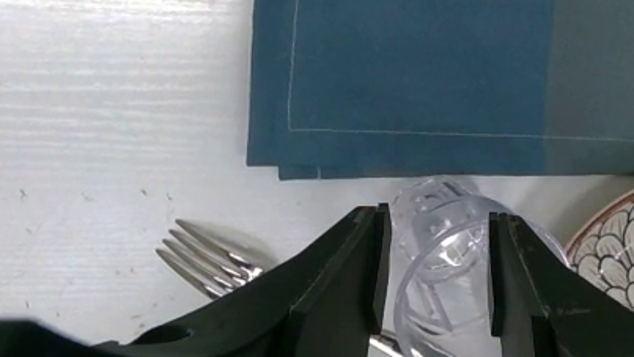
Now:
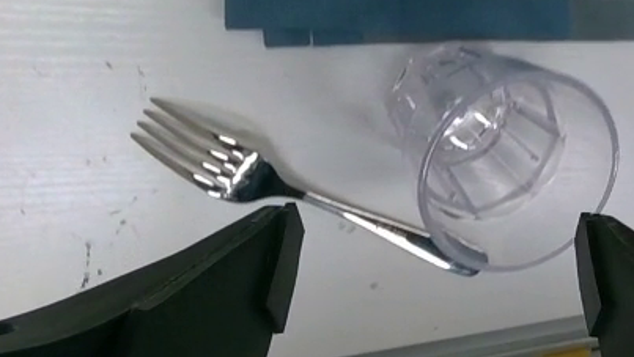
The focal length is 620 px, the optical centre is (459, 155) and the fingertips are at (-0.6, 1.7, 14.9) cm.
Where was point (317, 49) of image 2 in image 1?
[323, 181]
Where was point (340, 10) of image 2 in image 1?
[344, 149]
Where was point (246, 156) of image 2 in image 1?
[251, 271]
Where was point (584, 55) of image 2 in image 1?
[558, 187]
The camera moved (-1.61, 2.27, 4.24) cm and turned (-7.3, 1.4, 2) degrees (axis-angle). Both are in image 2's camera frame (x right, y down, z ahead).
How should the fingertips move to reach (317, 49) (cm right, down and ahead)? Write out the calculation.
Same point in image 1: (323, 181)
Lens distortion: small
Without the rotation = (323, 181) rotated by (7.3, -1.4, -2) degrees = (306, 107)
Shift in y = 107 - 49 = 58 px
Pixels from centre = 107 - 155 = -48 px
Depth = (focal length * move down - pixels from centre * move ahead) / shift = (620 * 2.27 - (-48) * 4.24) / 58 = (1407.4 - (-203.52)) / 58 = 1610.92 / 58 = 27.8 cm
Right of the camera = (x - centre x) * depth / focal length = (317 - 459) * 27.8 / 620 = -6.4 cm
Down from the camera = (y - centre y) * depth / focal length = (49 - 155) * 27.8 / 620 = -4.8 cm
Offset = (right, down, depth) - fingertips = (-6.4, -4.8, 27.8) - (-0.6, 1.7, 14.9) = (-5.8, -6.5, 12.9) cm
Would the fingertips close on that exact spot? no
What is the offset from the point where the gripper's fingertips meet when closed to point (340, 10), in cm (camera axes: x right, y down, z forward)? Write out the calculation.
Same point in image 1: (344, 149)
Lens distortion: small
Without the rotation = (344, 149) rotated by (7.3, -1.4, -2) degrees = (326, 74)
Shift in y = 74 - 10 = 64 px
Pixels from centre = 74 - 155 = -81 px
Depth = (focal length * move down - pixels from centre * move ahead) / shift = (620 * 2.27 - (-81) * 4.24) / 64 = (1407.4 - (-343.44)) / 64 = 1750.84 / 64 = 27.4 cm
Right of the camera = (x - centre x) * depth / focal length = (340 - 459) * 27.4 / 620 = -5.3 cm
Down from the camera = (y - centre y) * depth / focal length = (10 - 155) * 27.4 / 620 = -6.4 cm
Offset = (right, down, depth) - fingertips = (-5.3, -6.4, 27.4) - (-0.6, 1.7, 14.9) = (-4.7, -8.1, 12.5) cm
Would the fingertips close on that exact spot? no
